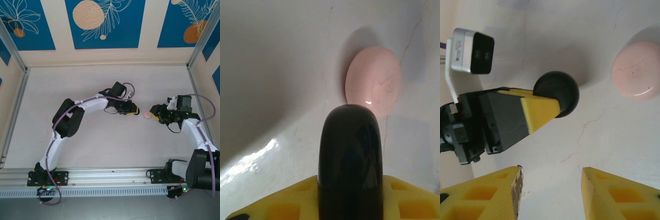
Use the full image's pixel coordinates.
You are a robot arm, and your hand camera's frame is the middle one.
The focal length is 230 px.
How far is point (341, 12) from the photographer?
0.132 m

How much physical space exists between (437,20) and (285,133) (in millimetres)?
217

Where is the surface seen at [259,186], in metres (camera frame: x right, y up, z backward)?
(-0.034, -0.037, -0.115)

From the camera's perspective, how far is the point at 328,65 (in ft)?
0.437

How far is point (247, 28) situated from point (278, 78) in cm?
2.6

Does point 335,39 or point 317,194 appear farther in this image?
point 335,39

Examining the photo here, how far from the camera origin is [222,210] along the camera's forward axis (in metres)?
0.104

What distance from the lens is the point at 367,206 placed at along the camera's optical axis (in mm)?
63

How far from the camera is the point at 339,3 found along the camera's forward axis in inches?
5.13

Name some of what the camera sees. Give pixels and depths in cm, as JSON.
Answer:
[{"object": "glossy black charging case", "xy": [349, 168], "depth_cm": 6.3}, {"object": "pink case", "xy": [372, 83], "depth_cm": 13.5}]

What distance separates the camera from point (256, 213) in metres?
0.066

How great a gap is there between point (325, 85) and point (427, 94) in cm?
16.4

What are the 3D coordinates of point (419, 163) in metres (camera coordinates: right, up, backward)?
(0.111, -0.066, -0.276)

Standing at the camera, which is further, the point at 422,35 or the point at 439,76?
the point at 439,76

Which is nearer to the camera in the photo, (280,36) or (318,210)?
(318,210)

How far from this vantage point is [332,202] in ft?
0.210

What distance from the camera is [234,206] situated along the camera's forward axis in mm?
107

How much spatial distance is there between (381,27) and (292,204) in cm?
13.9
